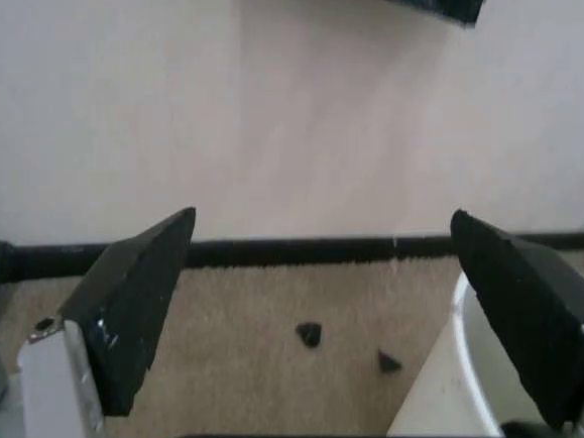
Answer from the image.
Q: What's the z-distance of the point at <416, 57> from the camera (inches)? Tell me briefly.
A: From the viewpoint of this photo, the point at <416, 57> is 19.2 inches away.
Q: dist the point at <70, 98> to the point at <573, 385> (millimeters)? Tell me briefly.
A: The distance separating the point at <70, 98> and the point at <573, 385> is roughly 507 millimeters.
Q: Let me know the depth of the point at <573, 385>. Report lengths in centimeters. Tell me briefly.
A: The point at <573, 385> is at a depth of 7.3 centimeters.
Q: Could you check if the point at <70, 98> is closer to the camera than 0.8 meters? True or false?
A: true
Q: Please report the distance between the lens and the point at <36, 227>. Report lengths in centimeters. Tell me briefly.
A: The camera sees the point at <36, 227> at a depth of 50.3 centimeters.
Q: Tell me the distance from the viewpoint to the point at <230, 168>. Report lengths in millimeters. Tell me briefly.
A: From the viewpoint of this photo, the point at <230, 168> is 522 millimeters away.
